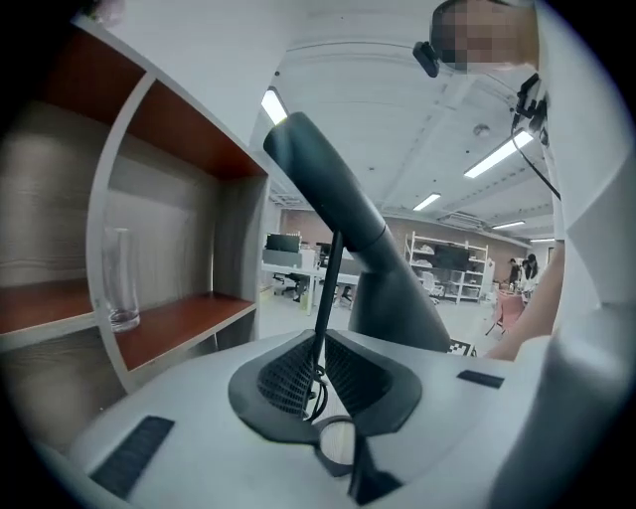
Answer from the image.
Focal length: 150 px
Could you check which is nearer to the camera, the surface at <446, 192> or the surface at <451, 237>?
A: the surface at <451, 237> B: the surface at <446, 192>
B
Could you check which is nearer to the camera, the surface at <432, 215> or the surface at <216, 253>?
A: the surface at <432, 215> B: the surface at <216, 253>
B
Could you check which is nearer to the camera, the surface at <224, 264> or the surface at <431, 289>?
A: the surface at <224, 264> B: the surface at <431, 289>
A
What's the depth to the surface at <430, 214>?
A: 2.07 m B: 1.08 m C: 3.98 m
C
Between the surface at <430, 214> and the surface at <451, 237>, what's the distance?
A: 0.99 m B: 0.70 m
A
